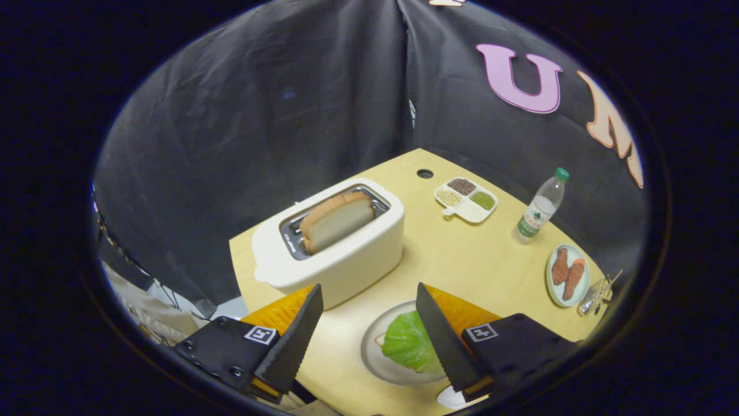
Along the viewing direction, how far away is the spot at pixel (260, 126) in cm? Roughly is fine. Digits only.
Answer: 49
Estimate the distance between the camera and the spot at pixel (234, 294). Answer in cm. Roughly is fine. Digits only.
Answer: 85
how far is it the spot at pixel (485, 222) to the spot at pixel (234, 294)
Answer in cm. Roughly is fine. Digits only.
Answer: 137
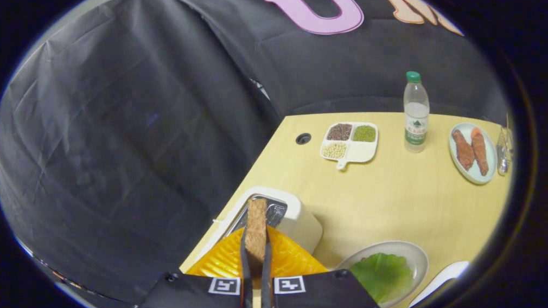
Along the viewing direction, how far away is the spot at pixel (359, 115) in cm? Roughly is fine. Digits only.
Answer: 55
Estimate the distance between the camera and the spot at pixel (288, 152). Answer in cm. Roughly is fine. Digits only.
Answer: 58
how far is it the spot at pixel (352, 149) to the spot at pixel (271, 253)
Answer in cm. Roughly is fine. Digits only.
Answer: 41
